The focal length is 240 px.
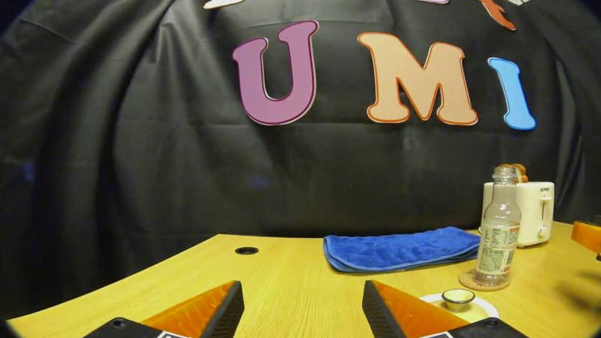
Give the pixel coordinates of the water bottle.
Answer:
(499,230)

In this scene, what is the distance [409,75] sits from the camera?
1.804 ft

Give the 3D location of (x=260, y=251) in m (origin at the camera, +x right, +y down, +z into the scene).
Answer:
(-0.088, 0.204, 0.492)

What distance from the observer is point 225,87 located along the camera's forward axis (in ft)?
2.09

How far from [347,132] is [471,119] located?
0.36 metres

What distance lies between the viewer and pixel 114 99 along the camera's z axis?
572 mm

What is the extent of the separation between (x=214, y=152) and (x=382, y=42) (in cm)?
59.5

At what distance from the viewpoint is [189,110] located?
0.65m

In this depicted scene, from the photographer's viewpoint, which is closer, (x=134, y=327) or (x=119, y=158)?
(x=134, y=327)

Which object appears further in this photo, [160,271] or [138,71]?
[138,71]

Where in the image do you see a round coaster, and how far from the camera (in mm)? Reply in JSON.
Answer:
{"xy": [469, 280], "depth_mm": 261}

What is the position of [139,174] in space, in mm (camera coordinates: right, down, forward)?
(-491, 13, 610)

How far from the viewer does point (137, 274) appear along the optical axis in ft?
0.95

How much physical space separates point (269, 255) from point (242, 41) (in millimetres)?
701

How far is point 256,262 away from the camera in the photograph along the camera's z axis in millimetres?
420

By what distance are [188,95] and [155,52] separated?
261mm

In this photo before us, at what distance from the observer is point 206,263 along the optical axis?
0.39 m

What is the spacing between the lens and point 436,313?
0.09 m
